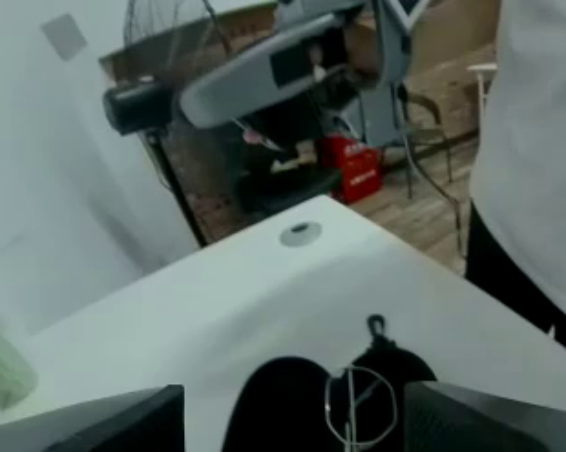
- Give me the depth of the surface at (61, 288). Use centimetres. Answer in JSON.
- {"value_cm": 53.6}
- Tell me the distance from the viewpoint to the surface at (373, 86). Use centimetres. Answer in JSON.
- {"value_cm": 16.9}
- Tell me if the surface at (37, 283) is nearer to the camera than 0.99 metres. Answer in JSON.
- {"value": true}
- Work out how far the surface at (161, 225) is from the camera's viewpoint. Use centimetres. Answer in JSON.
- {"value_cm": 130.6}
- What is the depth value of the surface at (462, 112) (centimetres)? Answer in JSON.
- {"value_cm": 209.9}
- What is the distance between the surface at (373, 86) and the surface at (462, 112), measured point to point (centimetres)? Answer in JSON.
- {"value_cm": 261.9}
